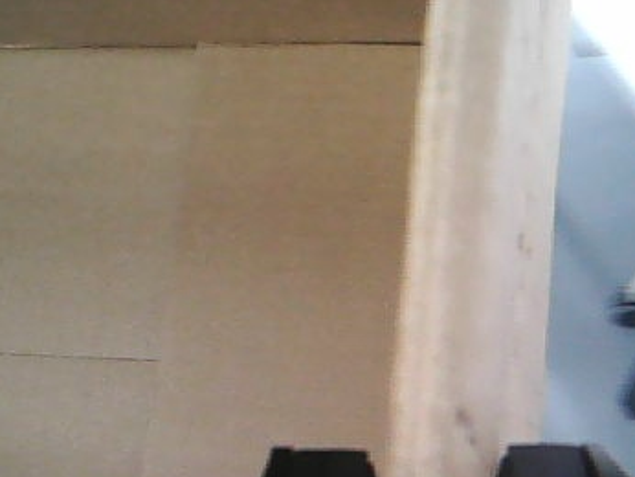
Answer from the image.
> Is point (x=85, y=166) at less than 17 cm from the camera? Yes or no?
no
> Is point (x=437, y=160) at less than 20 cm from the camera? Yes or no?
yes
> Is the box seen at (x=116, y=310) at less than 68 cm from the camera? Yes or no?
yes
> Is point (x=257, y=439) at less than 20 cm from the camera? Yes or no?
no
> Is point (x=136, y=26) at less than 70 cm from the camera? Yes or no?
yes
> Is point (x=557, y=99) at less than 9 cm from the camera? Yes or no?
no
